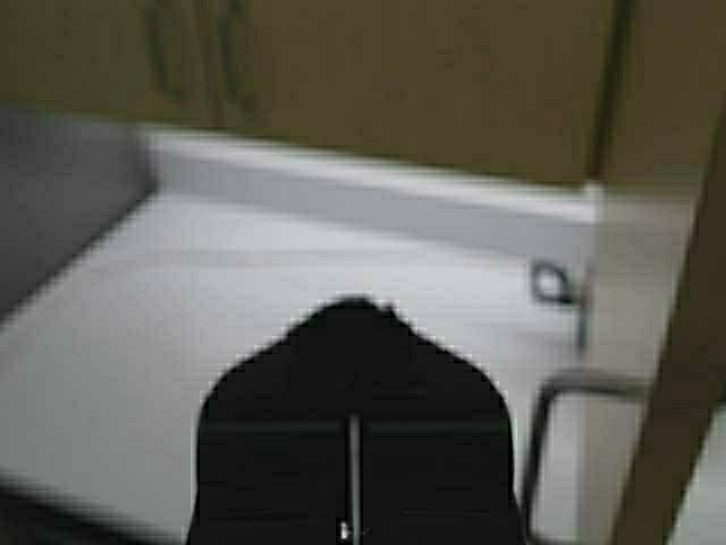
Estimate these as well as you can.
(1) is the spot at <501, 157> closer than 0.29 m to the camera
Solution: no
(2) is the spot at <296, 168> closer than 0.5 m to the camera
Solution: no
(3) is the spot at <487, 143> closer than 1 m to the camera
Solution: yes
